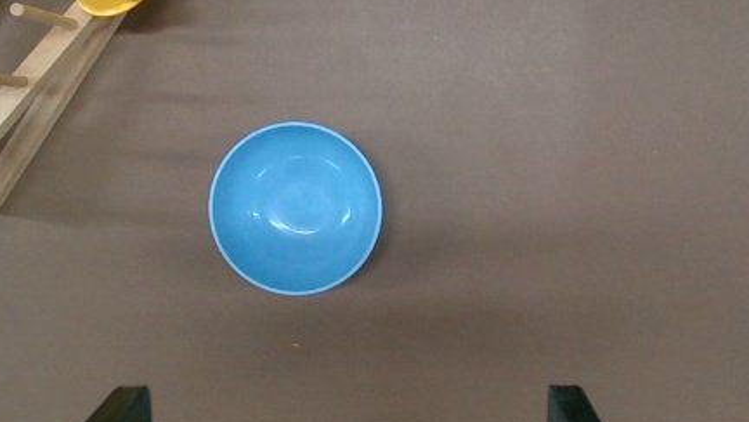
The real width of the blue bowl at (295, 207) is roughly 5.3 inches.
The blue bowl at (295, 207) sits 21.9 inches from the camera.
